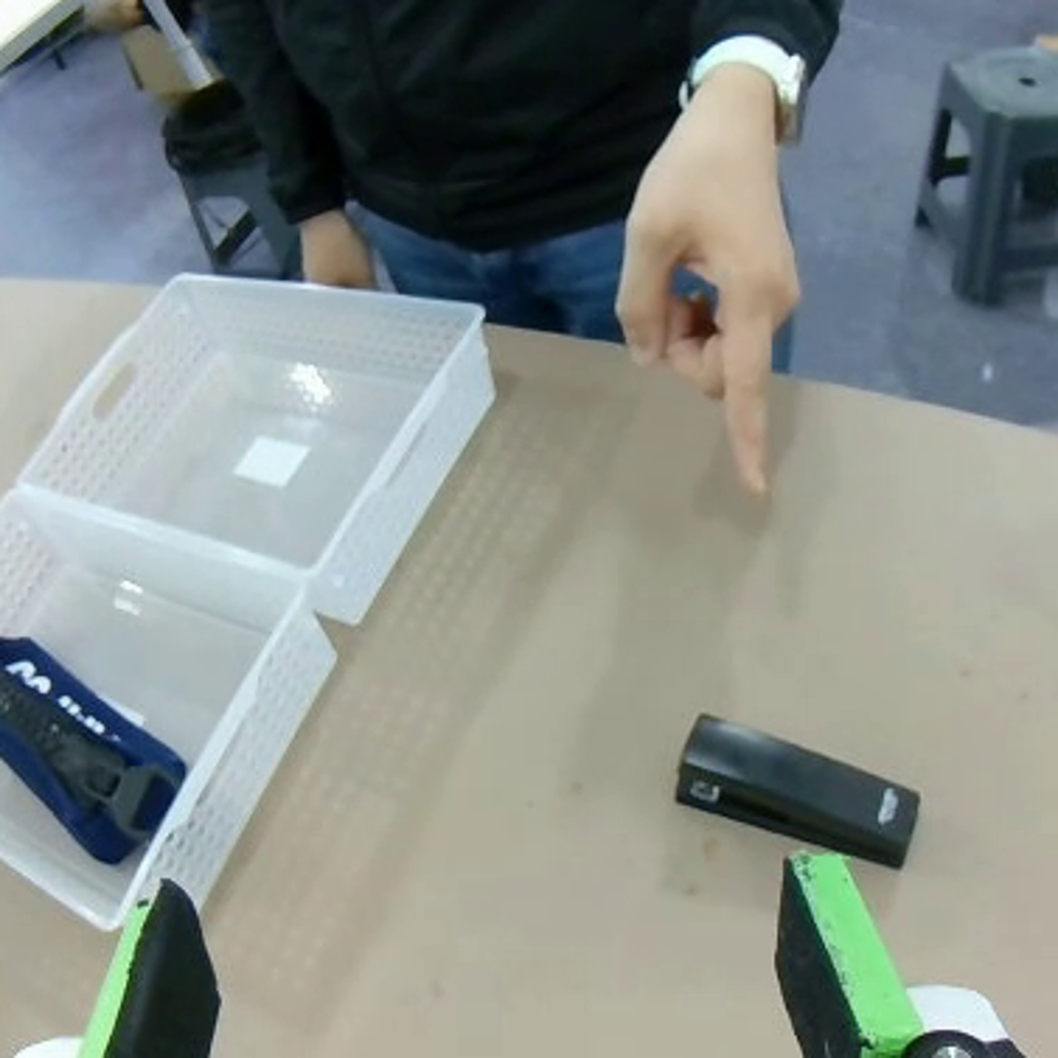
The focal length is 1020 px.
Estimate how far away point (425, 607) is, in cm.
59.9
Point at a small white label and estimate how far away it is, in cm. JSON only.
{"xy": [270, 461], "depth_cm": 68.1}
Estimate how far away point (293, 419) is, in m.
0.697
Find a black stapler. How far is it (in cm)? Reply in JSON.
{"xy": [745, 773], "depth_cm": 45.7}
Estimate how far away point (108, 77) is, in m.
3.089
